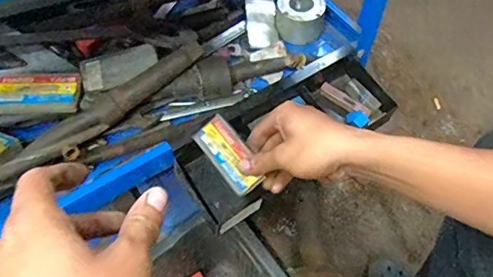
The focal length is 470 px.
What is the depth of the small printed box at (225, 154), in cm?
50.0
